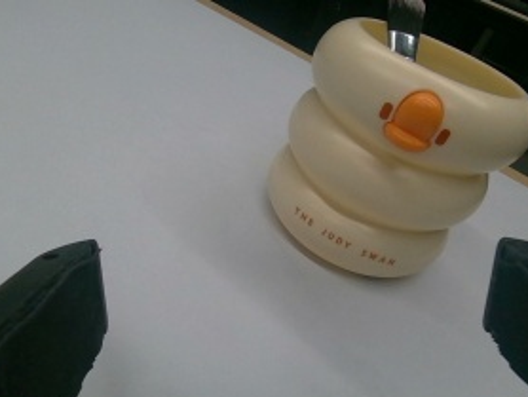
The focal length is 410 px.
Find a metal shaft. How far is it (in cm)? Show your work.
Location: (405, 29)
Endpoints: (388, 30), (420, 30)
Size in the image = 420 - 388 = 32 px
True size: about 1.6 cm
Distance from the camera = focal length * true size / size in the image = 410 * 1.6 / 32 = 20.5 cm
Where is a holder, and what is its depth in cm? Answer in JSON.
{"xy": [396, 154], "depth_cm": 16.3}
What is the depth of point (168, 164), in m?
0.230
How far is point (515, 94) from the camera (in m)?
0.181
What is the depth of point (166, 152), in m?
0.237
